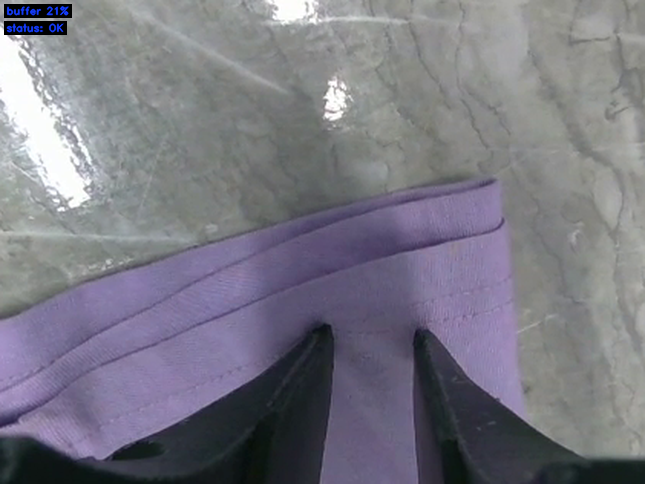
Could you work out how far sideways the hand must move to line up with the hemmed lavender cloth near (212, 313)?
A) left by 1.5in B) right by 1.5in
A
